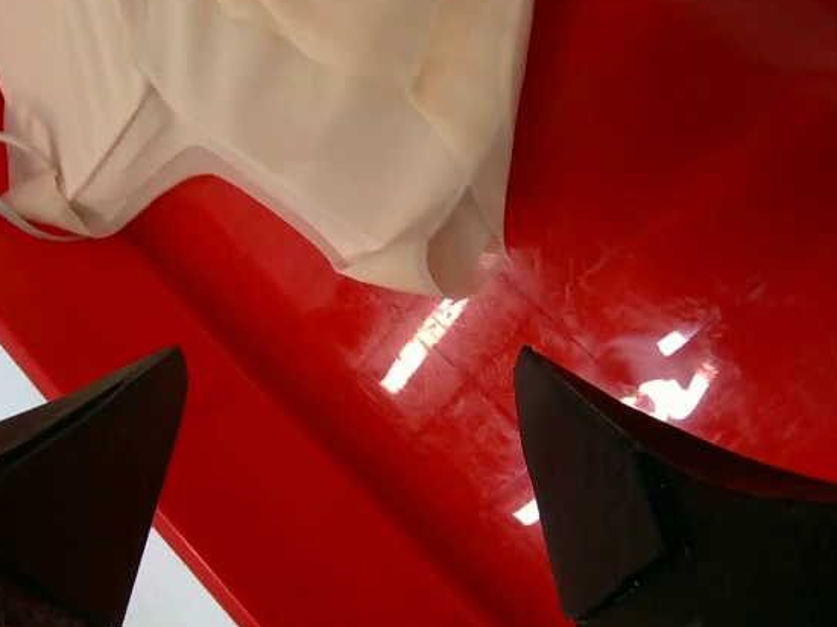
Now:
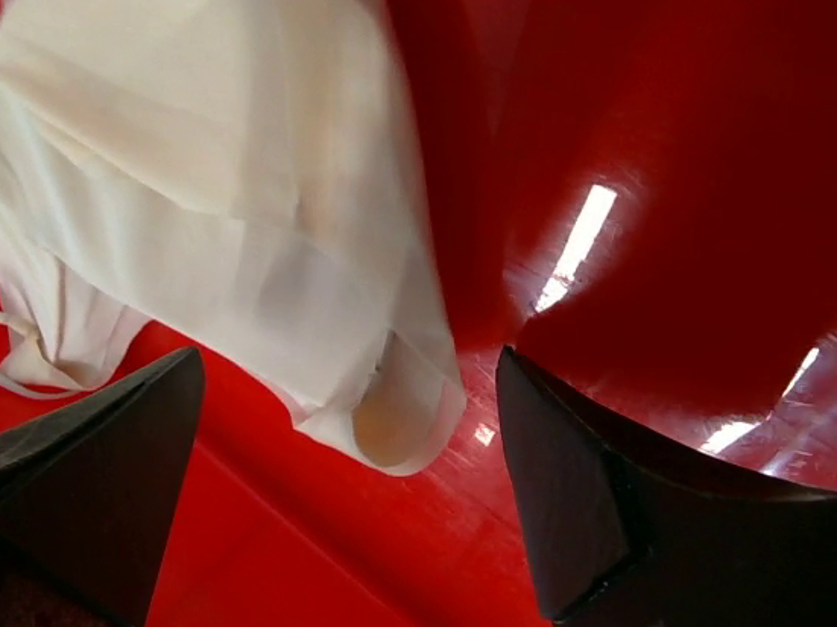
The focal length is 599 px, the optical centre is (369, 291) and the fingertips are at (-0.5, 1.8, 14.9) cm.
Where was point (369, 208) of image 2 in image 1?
[478, 90]
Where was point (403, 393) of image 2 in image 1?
[461, 238]
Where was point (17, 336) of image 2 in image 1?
[36, 168]
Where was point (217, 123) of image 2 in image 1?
out of view
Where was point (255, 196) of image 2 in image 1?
[380, 64]
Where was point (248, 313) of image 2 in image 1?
[334, 165]
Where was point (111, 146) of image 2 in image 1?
out of view
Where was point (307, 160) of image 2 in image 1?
[436, 42]
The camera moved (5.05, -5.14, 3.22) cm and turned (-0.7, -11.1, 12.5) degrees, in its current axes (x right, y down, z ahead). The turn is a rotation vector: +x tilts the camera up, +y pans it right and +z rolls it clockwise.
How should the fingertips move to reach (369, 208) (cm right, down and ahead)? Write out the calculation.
In image 1: (478, 90)
Lens distortion: small
Without the rotation = (478, 90) rotated by (0.7, 11.1, -12.5) degrees = (553, 39)
Parallax in x = 553 − 369 = 184 px
Pixels from centre = 553 − 369 = 184 px
Depth = (focal length × move right − pixels from centre × move ahead) ÷ parallax = (599 × 5.05 − 184 × 3.22) ÷ 184 = (3024.95 − 592.48) ÷ 184 = 2432.47 ÷ 184 = 13.2 cm
Right of the camera = (x − centre x) × depth ÷ focal length = (369 − 369) × 13.2 ÷ 599 = 0.0 cm
Down from the camera = (y − centre y) × depth ÷ focal length = (208 − 291) × 13.2 ÷ 599 = -1.8 cm
Offset = (right, down, depth) − fingertips = (0.0, -1.8, 13.2) − (-0.5, 1.8, 14.9) = (0.5, -3.6, -1.7) cm
Between the fingers? no
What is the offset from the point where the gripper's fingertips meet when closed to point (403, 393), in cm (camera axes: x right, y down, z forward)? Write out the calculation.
In image 1: (461, 238)
Lens distortion: small
Without the rotation = (461, 238) rotated by (0.7, 11.1, -12.5) degrees = (569, 195)
Parallax in y = 195 − 393 = -198 px
Pixels from centre = 195 − 291 = -96 px
Depth = (focal length × move down − pixels from centre × move ahead) ÷ parallax = (599 × (-5.14) − (-96) × 3.22) ÷ (-198) = (-3078.86 − (-309.12)) ÷ (-198) = -2769.74 ÷ (-198) = 14.0 cm
Right of the camera = (x − centre x) × depth ÷ focal length = (403 − 369) × 14.0 ÷ 599 = 0.8 cm
Down from the camera = (y − centre y) × depth ÷ focal length = (393 − 291) × 14.0 ÷ 599 = 2.4 cm
Offset = (right, down, depth) − fingertips = (0.8, 2.4, 14.0) − (-0.5, 1.8, 14.9) = (1.3, 0.6, -0.9) cm
Between the fingers? yes
